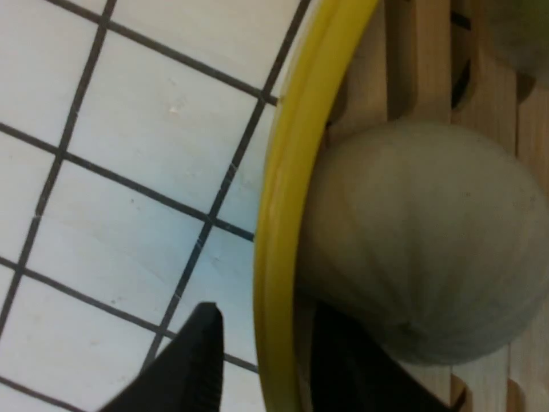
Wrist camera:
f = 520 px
The point at (168, 198) sits 143 mm from the camera.
The point at (535, 123) sits 112 mm from the camera.
For the point at (341, 35) versus the point at (101, 227), the deeper object is the point at (101, 227).
The distance from the point at (243, 334) to the point at (242, 142) is 57 mm.
When the point at (242, 142) and the point at (528, 115) are compared by distance to the camera, the closer is the point at (528, 115).
The range from the camera to the point at (243, 334) is 152 mm.
